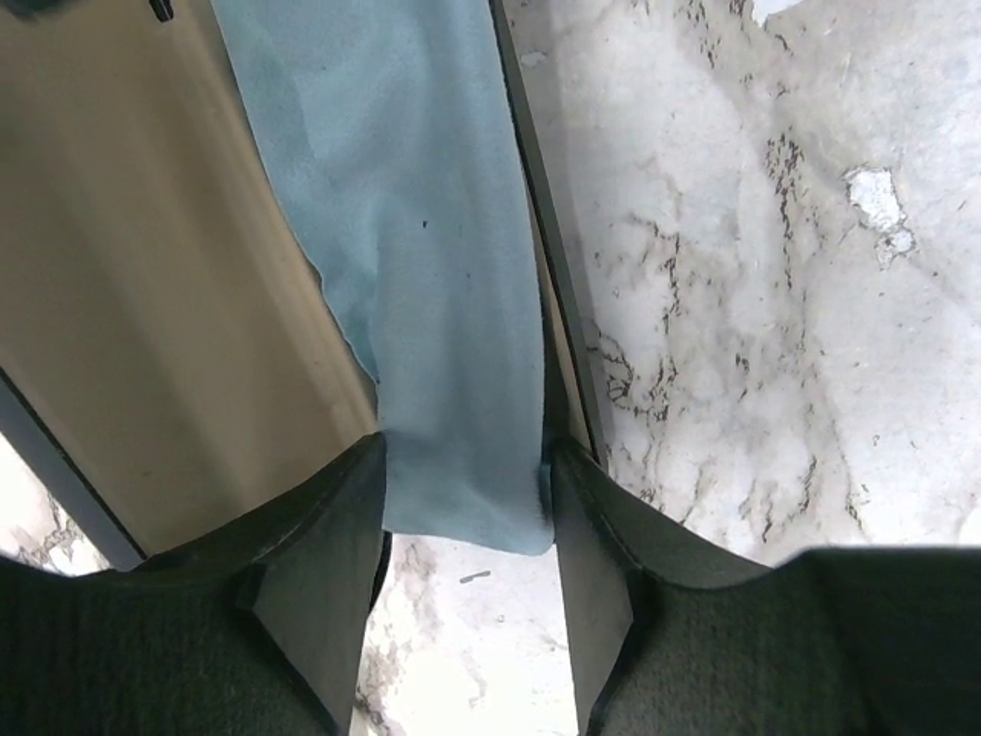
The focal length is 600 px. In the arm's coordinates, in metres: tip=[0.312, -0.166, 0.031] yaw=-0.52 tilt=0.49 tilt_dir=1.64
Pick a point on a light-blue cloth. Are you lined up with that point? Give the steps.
Light-blue cloth: at (376, 98)
Going straight down, the gripper lands at: (468, 451)
Error right in the picture ≈ -0.020 m
Error up in the picture ≈ 0.079 m
Picture right, in the arm's axes = (cos(yaw), sin(yaw)) = (cos(-0.52), sin(-0.52)) = (0.868, -0.497)
Picture up, in the arm's axes = (-sin(yaw), cos(yaw)) = (0.497, 0.868)
Move = error right · picture right + error up · picture up = -0.020 · (0.868, -0.497) + 0.079 · (0.497, 0.868) = (0.022, 0.079) m
New position = tip + move = (0.312, -0.166) + (0.022, 0.079) = (0.334, -0.087) m
Length of the move = √(0.022² + 0.079²) = 0.082 m
Lined up (within 0.02 m)? 0.082 ≥ 0.02, so no
